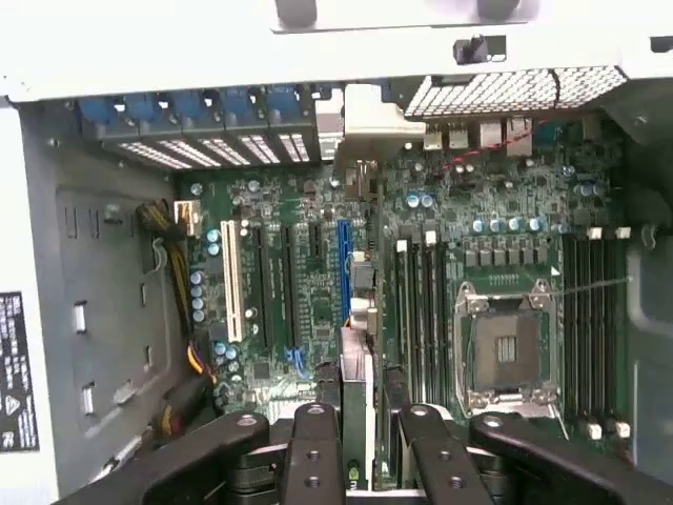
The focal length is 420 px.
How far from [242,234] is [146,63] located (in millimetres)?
152

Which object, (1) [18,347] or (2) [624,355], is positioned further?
(2) [624,355]

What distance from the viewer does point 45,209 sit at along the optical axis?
170 millimetres

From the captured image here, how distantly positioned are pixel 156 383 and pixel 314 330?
0.366ft

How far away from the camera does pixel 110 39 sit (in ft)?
0.49

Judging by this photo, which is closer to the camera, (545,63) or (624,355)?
(545,63)

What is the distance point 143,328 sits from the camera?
24.8 centimetres

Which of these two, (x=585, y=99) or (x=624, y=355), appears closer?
(x=585, y=99)

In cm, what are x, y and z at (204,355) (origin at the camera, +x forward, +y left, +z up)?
(29.4, 9.3, -6.9)

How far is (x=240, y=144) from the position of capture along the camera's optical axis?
0.23 metres

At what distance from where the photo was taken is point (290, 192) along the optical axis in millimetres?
303

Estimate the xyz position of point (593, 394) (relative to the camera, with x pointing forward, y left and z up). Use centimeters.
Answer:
(30.7, -19.4, -10.2)

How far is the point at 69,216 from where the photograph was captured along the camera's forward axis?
0.18m

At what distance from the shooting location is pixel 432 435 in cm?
9.6

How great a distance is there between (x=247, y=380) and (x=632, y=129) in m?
0.30

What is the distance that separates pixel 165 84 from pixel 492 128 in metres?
0.21

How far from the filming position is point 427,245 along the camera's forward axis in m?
0.29

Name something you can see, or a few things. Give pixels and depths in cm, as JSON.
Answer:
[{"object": "gpu", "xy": [359, 367], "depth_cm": 14.1}]
